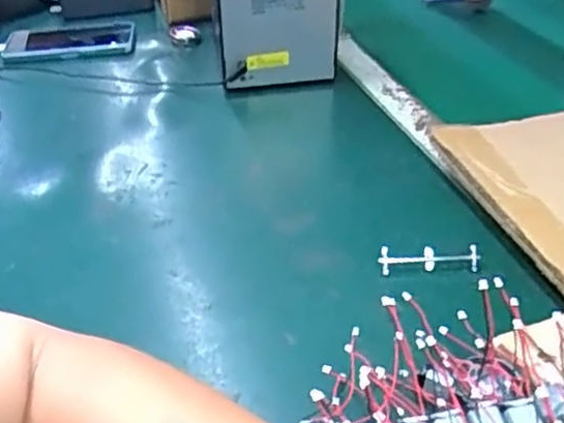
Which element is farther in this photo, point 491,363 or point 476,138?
point 476,138

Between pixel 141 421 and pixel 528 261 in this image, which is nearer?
pixel 141 421

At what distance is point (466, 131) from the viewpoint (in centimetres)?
62.9

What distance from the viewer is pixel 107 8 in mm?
969

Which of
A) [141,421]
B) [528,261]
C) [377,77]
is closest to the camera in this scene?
[141,421]

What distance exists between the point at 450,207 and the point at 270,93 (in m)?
0.267

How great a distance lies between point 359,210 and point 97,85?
1.199 feet

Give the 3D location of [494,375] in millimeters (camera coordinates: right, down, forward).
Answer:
(128, 100, 430)

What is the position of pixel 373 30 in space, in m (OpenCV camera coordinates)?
(0.128, -0.259, 1.013)

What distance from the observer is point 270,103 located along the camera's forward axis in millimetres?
777

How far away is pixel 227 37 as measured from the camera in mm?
744

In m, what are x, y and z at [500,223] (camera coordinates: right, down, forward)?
(0.162, 0.010, 0.533)

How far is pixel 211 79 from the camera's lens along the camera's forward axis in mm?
777

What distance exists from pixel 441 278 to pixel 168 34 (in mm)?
557

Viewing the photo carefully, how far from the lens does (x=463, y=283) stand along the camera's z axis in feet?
1.681

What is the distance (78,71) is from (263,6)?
0.836ft

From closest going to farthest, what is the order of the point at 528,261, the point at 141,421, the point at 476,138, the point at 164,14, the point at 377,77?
the point at 141,421, the point at 528,261, the point at 476,138, the point at 377,77, the point at 164,14

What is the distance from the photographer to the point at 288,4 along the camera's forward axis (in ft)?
2.324

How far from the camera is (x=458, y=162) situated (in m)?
0.590

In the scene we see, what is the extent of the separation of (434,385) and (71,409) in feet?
0.718

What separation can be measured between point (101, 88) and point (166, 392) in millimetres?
566

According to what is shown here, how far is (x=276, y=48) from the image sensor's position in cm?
74.3
